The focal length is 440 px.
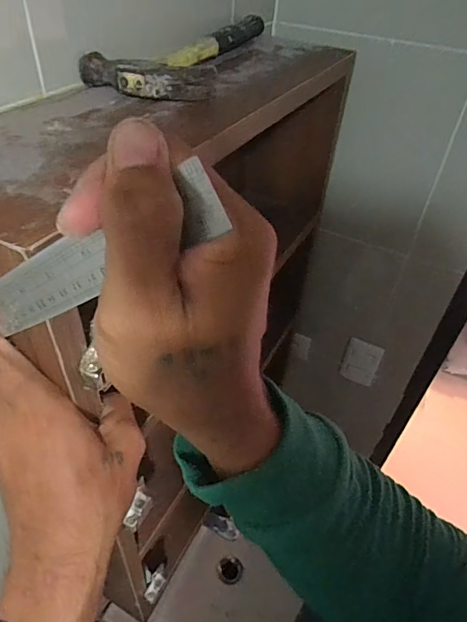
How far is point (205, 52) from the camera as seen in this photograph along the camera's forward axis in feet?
1.314

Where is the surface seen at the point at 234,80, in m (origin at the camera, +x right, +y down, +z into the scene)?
(0.001, -0.206, 0.390)

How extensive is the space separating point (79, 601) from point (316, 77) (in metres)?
0.444

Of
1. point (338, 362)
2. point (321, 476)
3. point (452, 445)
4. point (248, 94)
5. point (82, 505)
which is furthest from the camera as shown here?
point (452, 445)

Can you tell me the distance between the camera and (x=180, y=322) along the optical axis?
152 millimetres

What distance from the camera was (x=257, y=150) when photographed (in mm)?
631

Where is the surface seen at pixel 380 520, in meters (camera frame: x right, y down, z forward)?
(0.086, 0.122, 0.254)

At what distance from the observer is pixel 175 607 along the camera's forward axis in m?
0.857

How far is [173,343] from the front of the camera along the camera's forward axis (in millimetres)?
154

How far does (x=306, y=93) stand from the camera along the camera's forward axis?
15.73 inches

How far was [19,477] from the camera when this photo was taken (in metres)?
0.245

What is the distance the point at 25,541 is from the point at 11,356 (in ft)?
0.333

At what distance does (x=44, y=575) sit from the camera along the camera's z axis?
233 millimetres

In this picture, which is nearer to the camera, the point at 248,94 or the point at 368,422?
the point at 248,94

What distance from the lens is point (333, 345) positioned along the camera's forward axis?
0.915m

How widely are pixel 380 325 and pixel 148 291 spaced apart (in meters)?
0.742

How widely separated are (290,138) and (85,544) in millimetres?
532

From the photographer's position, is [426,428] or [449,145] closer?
[449,145]

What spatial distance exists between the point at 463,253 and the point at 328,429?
1.677 ft

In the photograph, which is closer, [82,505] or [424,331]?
[82,505]

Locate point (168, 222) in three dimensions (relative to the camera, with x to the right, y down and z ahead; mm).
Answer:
(-22, -29, 145)

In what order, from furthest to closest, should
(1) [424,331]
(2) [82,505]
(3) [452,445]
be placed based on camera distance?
(3) [452,445] → (1) [424,331] → (2) [82,505]

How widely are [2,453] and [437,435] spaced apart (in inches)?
76.88
